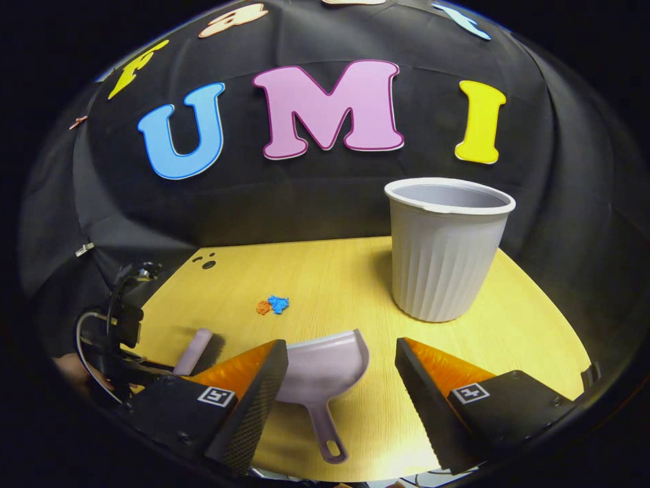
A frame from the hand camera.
**From where the camera is, is the ribbed white garbage bin located at 446,247 the more distant one compared to point 258,379? (Y/N)**
Y

**Find the depth of the dustpan located at 321,373. (in m)**
approx. 0.283 m

**Let me check the distance from the ribbed white garbage bin located at 446,247 to the dustpan located at 321,373. (in m)**
approx. 0.284 m

**Is point 183,243 more than 0.33 m from where the picture was taken? (Y/N)**
Y

**need distance point 183,243 to point 435,359
(in m)**
approx. 0.896 m

**How far back from point 435,359 is point 184,362 along the optical axis (m)?**
approx. 0.142 m

**How much distance separates the camera from point 487,347 (m)?**
approx. 0.252 m

**What's the spatial distance between point 487,347 and point 258,379 (m)?**
approx. 0.377 m

